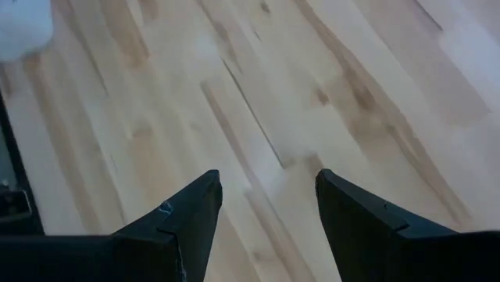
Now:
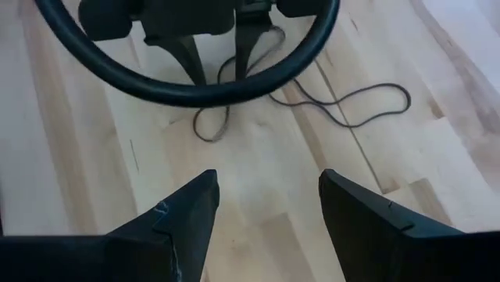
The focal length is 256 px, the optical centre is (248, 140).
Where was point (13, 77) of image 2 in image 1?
[31, 118]
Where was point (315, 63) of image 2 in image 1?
[229, 74]
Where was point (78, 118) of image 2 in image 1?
[75, 141]
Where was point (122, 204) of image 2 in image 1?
[110, 197]
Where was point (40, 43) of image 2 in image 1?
[43, 90]
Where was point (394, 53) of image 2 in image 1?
[288, 55]
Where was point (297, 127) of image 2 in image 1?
[219, 126]
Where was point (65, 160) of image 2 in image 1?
[71, 172]
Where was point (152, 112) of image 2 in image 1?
[121, 129]
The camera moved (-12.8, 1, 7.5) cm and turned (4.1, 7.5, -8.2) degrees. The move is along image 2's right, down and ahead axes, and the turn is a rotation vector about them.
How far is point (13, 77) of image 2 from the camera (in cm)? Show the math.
In image 1: (31, 118)
Lens distortion: small
With the camera's turn undone = (31, 118) rotated by (-4.1, -7.5, 8.2) degrees = (-27, 98)
Disparity in x = -27 - 13 = -40 px
Pixels from centre = -27 - 248 = -275 px
Depth = (focal length × move right - pixels from centre × move ahead) / disparity = (256 × (-12.8) - (-275) × 7.5) / (-40) = (-3276.8 - (-2062.5)) / (-40) = -1214.3 / (-40) = 30.4 cm
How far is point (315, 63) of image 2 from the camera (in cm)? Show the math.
In image 1: (229, 74)
Lens distortion: small
With the camera's turn undone = (229, 74) rotated by (-4.1, -7.5, 8.2) degrees = (204, 88)
Disparity in x = 204 - 315 = -111 px
Pixels from centre = 204 - 248 = -44 px
Depth = (focal length × move right - pixels from centre × move ahead) / disparity = (256 × (-12.8) - (-44) × 7.5) / (-111) = (-3276.8 - (-330)) / (-111) = -2946.8 / (-111) = 26.5 cm
